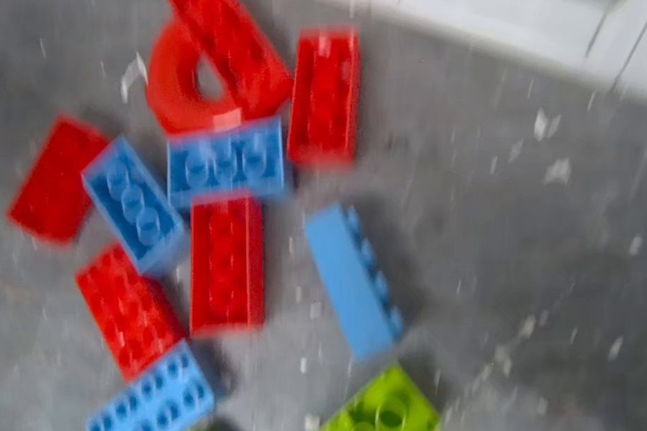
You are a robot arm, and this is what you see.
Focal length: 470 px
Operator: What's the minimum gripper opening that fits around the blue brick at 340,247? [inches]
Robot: Probably around 0.9 in.
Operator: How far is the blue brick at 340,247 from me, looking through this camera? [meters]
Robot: The blue brick at 340,247 sits about 0.213 m away.
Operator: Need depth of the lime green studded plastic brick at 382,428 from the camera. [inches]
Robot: Around 8.0 in.
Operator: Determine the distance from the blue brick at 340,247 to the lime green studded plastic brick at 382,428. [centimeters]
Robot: About 7.6 cm, straight-line.
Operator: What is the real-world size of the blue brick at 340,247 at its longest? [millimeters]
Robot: Maybe 64 mm.
